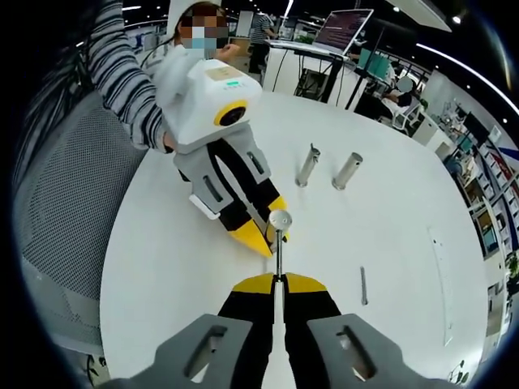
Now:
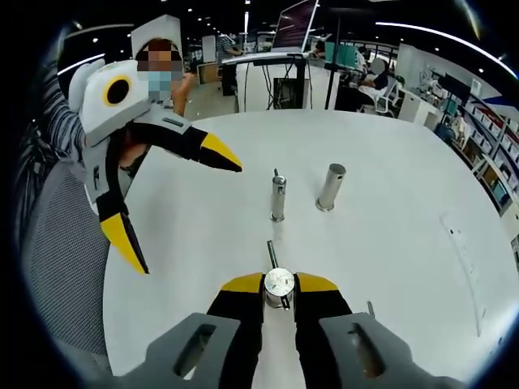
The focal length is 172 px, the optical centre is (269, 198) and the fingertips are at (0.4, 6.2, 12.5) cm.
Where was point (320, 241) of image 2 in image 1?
[332, 210]
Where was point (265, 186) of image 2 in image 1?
[293, 157]
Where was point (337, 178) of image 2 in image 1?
[355, 164]
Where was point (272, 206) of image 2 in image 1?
[301, 171]
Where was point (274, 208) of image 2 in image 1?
[301, 174]
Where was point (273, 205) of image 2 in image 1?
[302, 170]
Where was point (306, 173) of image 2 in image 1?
[327, 156]
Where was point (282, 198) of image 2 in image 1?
[312, 167]
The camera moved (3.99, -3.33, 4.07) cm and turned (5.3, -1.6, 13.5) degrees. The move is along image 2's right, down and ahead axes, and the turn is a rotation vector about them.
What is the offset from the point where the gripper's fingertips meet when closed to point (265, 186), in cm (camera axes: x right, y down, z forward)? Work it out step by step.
Same point in image 1: (293, 157)
Lens distortion: small
Without the rotation = (293, 157) rotated by (-5.3, 1.6, -13.5) degrees = (289, 168)
Disparity in x = 289 - 265 = 24 px
Pixels from centre = 289 - 269 = 20 px
Depth = (focal length * move right - pixels from centre * move ahead) / disparity = (172 * 3.99 - 20 * 4.07) / 24 = (686.28 - 81.4) / 24 = 604.88 / 24 = 25.2 cm
Right of the camera = (x - centre x) * depth / focal length = (265 - 269) * 25.2 / 172 = -0.6 cm
Down from the camera = (y - centre y) * depth / focal length = (186 - 198) * 25.2 / 172 = -1.8 cm
Offset = (right, down, depth) - fingertips = (-0.6, -1.8, 25.2) - (0.4, 6.2, 12.5) = (-1.0, -8.0, 12.7) cm
Between the fingers? no
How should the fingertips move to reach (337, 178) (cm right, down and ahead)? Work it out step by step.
Same point in image 1: (355, 164)
Lens distortion: too large to triangulate
Depth: about 17.6 cm
Right of the camera: about 7.3 cm
Down from the camera: about -2.1 cm
Offset = (right, down, depth) - fingertips = (7.3, -2.1, 17.6) - (0.4, 6.2, 12.5) = (6.9, -8.3, 5.1) cm
Between the fingers? no
